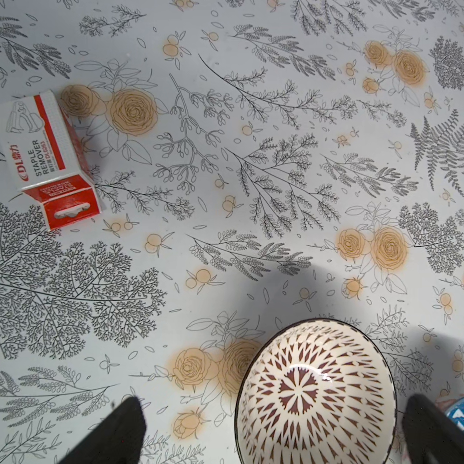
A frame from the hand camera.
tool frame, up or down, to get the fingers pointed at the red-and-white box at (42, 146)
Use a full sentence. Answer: To aim directly at the red-and-white box at (42, 146), the end effector must shift, in its own frame, up.
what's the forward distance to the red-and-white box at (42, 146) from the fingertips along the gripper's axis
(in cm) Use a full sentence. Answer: The fingertips would come level with the red-and-white box at (42, 146) after a forward move of 14.6 cm.
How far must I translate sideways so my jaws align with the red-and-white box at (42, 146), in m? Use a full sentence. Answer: The lateral shift required before the jaws line up with the red-and-white box at (42, 146) is 0.156 m to the left.
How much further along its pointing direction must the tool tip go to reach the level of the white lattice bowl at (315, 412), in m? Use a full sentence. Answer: The approach-axis offset between the TCP and the white lattice bowl at (315, 412) is 0.093 m.
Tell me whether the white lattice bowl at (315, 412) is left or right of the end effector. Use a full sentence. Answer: The side of the gripper that the white lattice bowl at (315, 412) is on is the right.
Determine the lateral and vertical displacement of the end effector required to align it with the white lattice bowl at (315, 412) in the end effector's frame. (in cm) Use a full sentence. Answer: To center the white lattice bowl at (315, 412) on the tool axis, the gripper moves 3.6 cm to the right and 13.5 cm down.
